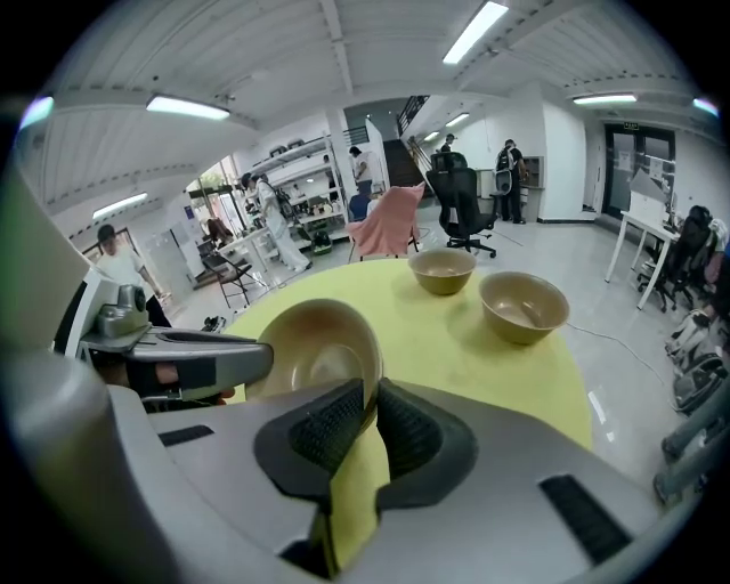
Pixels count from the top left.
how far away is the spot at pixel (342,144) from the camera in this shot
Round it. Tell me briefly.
That's 272 centimeters.
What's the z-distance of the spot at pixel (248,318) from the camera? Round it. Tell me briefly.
Maybe 36 centimeters.
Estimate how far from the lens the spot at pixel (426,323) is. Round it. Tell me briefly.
I'd say 24 centimeters.
